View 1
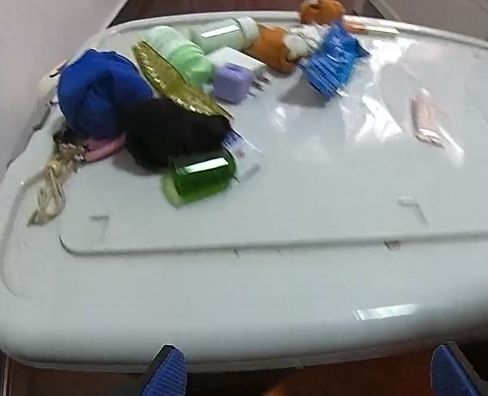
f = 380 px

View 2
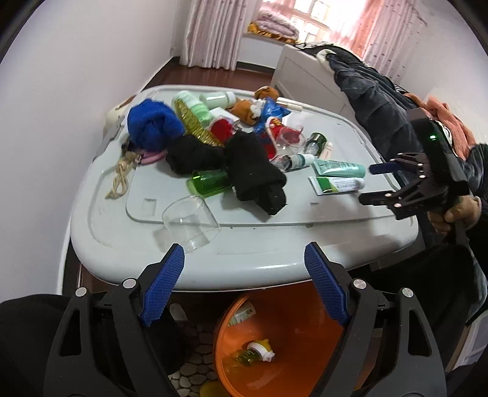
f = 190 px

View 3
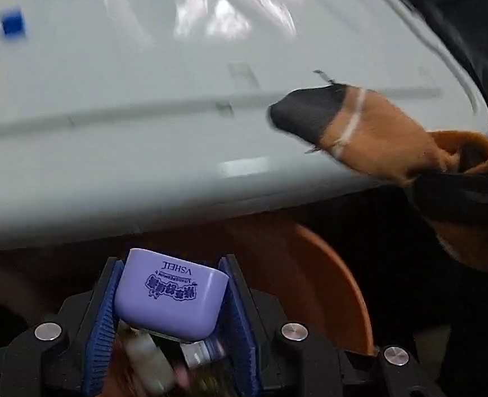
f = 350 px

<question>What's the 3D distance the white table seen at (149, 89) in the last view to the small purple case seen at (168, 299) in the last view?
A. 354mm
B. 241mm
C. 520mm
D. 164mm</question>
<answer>D</answer>
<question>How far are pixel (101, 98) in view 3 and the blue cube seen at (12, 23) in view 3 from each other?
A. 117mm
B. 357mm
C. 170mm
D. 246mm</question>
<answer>A</answer>
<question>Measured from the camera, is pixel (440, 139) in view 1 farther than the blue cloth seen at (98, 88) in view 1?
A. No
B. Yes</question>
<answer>B</answer>
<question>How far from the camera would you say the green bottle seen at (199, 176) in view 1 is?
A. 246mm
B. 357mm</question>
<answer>A</answer>
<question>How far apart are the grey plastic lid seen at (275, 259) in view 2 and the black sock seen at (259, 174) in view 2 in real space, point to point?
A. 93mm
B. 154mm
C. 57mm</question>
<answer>A</answer>
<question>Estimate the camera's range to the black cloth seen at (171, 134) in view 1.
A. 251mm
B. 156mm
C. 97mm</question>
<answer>A</answer>
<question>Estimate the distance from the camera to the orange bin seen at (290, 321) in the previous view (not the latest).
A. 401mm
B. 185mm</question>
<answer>A</answer>
